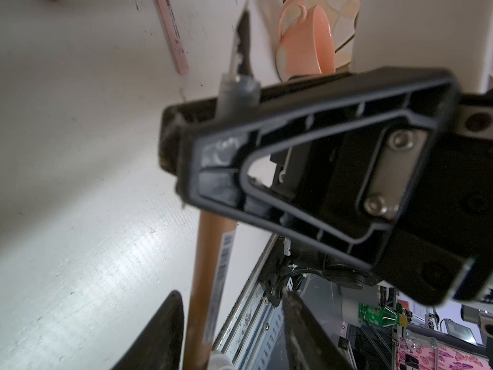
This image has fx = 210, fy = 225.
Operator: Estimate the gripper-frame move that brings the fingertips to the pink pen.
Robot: 0.061 m to the left, 0.134 m up and 0.186 m forward in the hand's frame.
